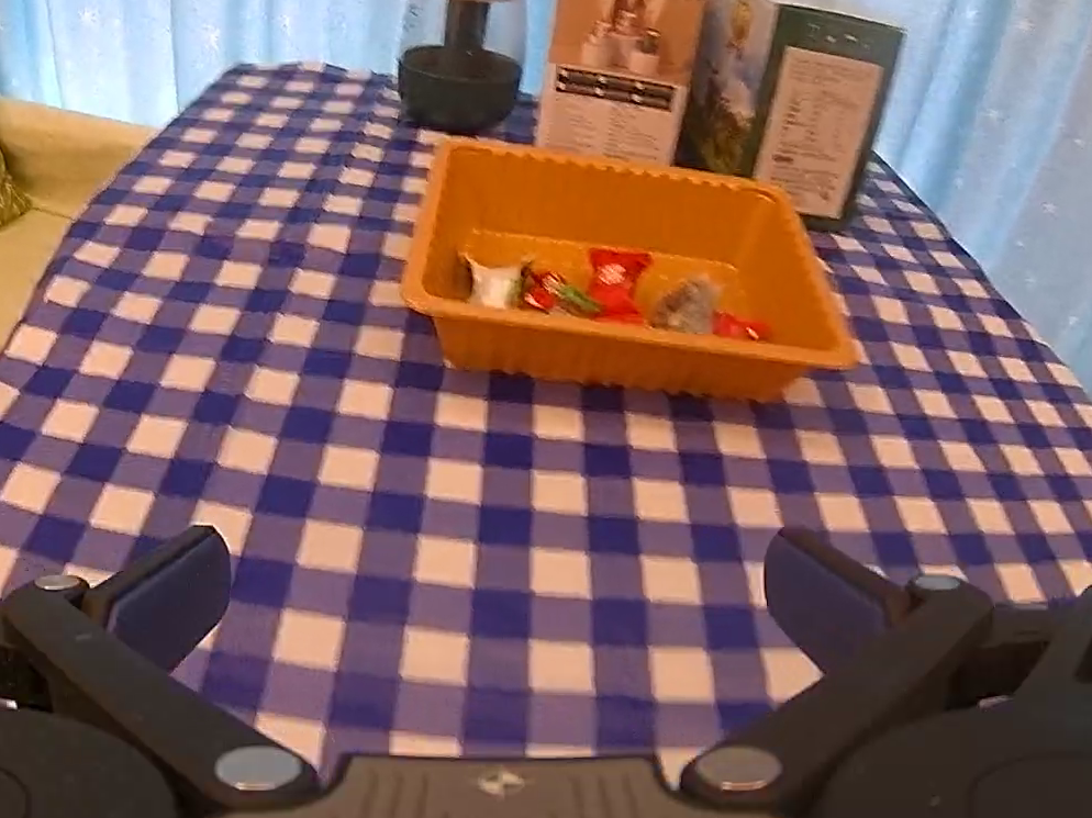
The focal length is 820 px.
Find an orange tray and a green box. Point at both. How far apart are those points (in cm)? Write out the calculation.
Orange tray: at (493, 202), depth ≈ 62.3 cm
Green box: at (792, 73), depth ≈ 63.5 cm
Gap in the image plane ≈ 27.7 cm
Depth gap = 63.5 − 62.3 = 1.2 cm
Total distance = √(gap in the image plane² + depth gap²) = √(27.7² + 1.2²) = 27.7 cm
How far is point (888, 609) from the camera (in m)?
0.093
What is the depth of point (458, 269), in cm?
57.4
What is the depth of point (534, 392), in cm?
49.8
